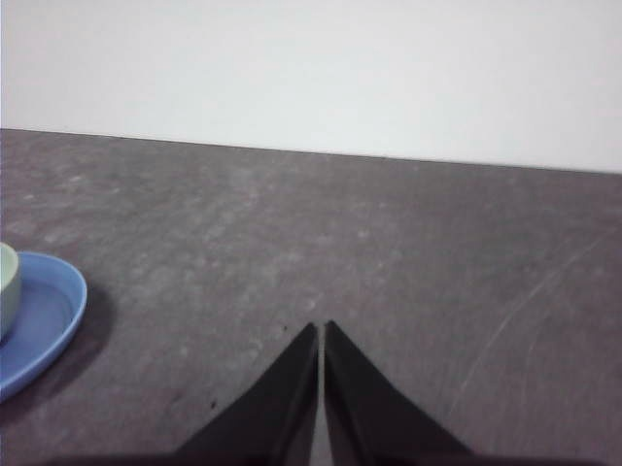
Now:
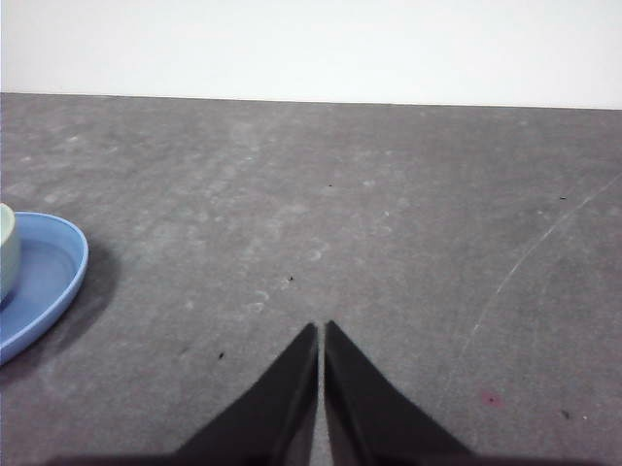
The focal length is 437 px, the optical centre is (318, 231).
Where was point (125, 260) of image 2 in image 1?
[122, 304]
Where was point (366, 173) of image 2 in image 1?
[361, 224]
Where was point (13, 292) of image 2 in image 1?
[10, 333]
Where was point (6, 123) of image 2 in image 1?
[9, 160]
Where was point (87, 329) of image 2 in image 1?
[81, 373]
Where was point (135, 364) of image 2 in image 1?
[127, 411]
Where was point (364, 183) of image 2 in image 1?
[359, 233]
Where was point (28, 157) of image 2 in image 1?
[30, 195]
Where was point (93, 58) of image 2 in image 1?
[101, 102]
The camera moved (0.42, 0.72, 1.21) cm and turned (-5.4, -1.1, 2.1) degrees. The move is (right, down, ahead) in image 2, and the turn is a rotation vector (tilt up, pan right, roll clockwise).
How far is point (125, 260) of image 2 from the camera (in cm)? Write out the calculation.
Same point in image 1: (122, 304)
Lens distortion: small
With the camera's turn undone = (122, 304) rotated by (5.4, 1.1, -2.1) degrees = (136, 269)
Parallax in x = 136 − 125 = 11 px
Pixels from centre = 136 − 318 = -182 px
Depth = (focal length × move right − pixels from centre × move ahead) ÷ parallax = (437 × 0.42 − (-182) × 1.21) ÷ 11 = (183.54 − (-220.22)) ÷ 11 = 403.76 ÷ 11 = 36.7 cm
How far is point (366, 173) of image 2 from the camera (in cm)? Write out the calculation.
Same point in image 1: (361, 224)
Lens distortion: small
With the camera's turn undone = (361, 224) rotated by (5.4, 1.1, -2.1) degrees = (369, 181)
Parallax in y = 181 − 173 = 8 px, too small to triangulate
Depth ≈ 48.7 cm
